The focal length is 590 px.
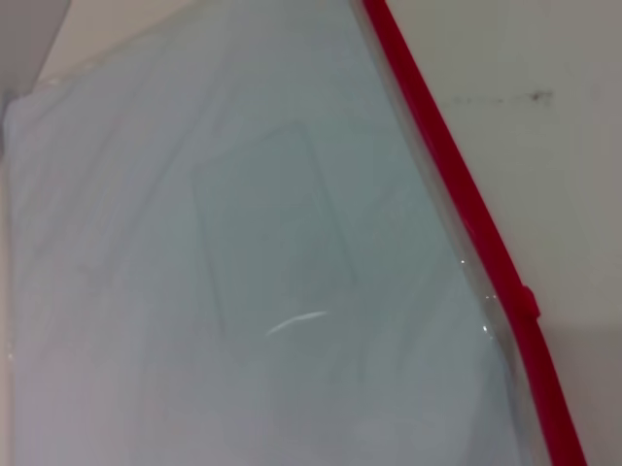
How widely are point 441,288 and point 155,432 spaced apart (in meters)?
0.130

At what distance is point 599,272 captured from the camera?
0.669 feet

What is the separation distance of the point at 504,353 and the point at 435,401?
0.029 meters

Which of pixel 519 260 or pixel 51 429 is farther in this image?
pixel 51 429

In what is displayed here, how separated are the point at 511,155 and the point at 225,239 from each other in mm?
126

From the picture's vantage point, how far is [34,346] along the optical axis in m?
0.288

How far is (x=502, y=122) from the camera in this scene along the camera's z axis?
0.785ft

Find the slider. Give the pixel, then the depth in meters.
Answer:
[527,301], 0.208 meters

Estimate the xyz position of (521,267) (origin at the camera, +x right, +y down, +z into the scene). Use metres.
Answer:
(0.078, 0.011, 0.214)

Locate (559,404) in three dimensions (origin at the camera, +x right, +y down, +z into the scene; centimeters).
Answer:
(8.2, 5.4, 19.2)

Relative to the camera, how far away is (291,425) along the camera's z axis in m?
0.224

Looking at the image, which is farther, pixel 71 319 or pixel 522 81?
pixel 71 319

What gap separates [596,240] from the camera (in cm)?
20.8

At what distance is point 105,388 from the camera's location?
26.3 centimetres

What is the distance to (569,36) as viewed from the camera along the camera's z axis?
0.243m

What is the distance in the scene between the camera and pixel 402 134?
254 mm

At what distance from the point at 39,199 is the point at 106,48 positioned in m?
0.101

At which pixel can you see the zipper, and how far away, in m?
[456, 194], 0.234 m

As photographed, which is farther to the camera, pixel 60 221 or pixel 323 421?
pixel 60 221
